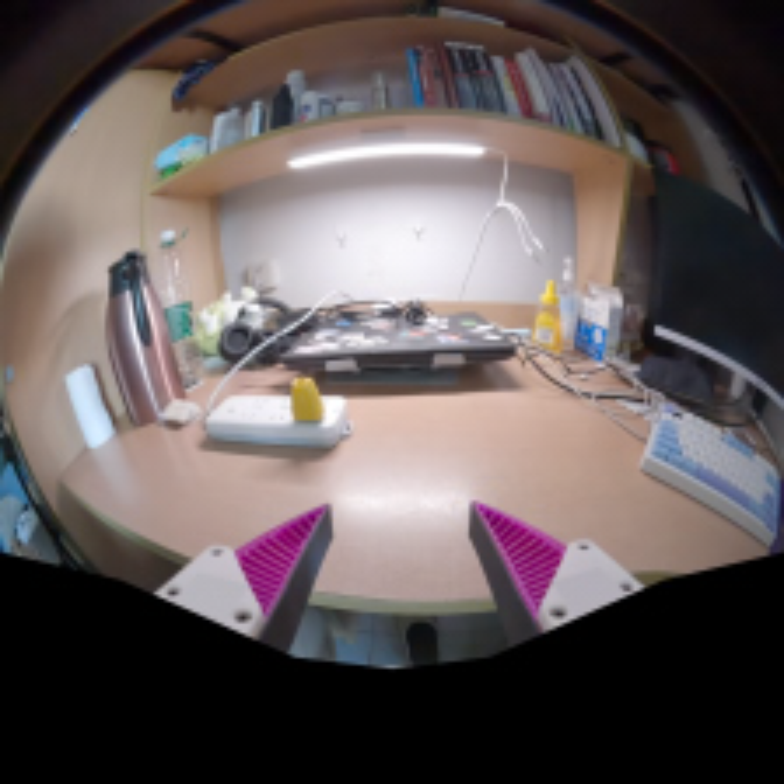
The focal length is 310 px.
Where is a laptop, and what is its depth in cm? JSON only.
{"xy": [348, 341], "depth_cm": 47.5}
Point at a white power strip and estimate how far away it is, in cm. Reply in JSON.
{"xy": [239, 418], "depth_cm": 33.3}
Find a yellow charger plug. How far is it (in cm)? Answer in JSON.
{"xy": [306, 400], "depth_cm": 30.6}
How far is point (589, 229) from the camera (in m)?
0.53
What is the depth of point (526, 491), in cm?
24.7
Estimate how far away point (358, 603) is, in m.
0.17
